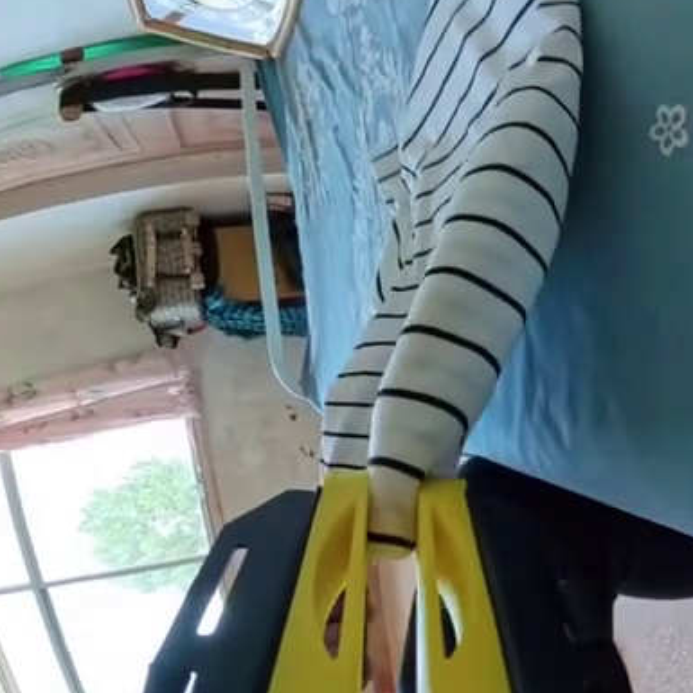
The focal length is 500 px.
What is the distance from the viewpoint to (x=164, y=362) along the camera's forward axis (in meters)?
4.22

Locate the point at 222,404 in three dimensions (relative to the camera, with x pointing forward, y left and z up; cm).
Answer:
(440.5, 110.4, -47.2)

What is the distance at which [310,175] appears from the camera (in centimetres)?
143.6

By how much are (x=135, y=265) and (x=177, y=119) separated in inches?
48.54

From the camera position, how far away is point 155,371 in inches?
164.54

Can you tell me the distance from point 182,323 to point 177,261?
54.3cm

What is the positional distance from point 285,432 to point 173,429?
1015 mm

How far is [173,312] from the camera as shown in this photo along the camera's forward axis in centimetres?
348.6

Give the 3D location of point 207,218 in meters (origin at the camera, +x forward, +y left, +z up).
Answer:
(3.652, 0.997, 0.957)

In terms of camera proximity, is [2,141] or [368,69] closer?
[368,69]

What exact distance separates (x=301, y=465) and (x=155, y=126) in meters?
2.98

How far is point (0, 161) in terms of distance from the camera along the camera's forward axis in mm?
2301

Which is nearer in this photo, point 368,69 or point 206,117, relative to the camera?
point 368,69

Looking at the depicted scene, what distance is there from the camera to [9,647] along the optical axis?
3998 mm

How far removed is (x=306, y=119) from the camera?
141.0 cm

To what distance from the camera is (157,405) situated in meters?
4.21

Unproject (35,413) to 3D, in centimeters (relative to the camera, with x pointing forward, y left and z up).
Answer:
(403.8, 277.5, -42.7)

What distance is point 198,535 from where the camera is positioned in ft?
14.38

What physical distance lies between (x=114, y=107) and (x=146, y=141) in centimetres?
92.4

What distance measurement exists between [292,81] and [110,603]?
4.77 metres
